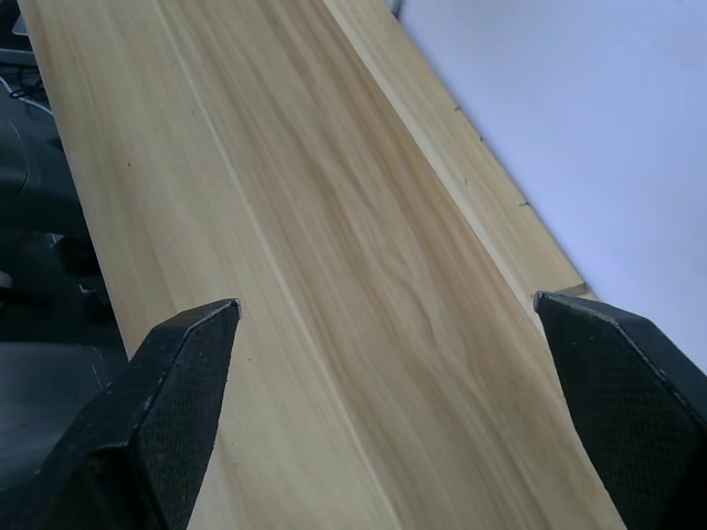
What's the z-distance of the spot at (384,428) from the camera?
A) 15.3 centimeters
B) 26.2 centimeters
B

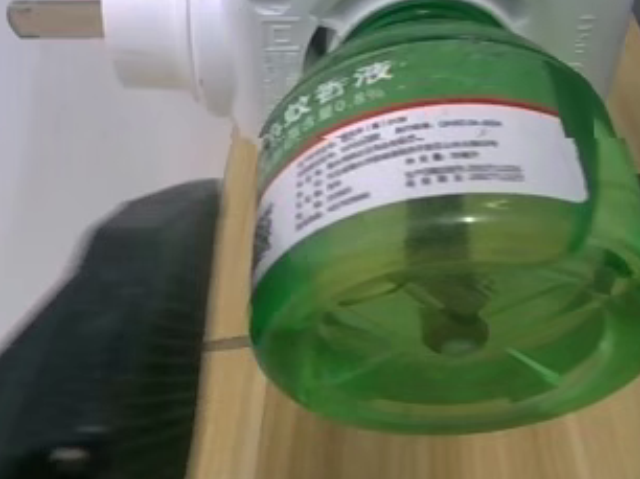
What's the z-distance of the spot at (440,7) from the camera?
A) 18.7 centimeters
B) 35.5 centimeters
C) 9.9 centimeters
C

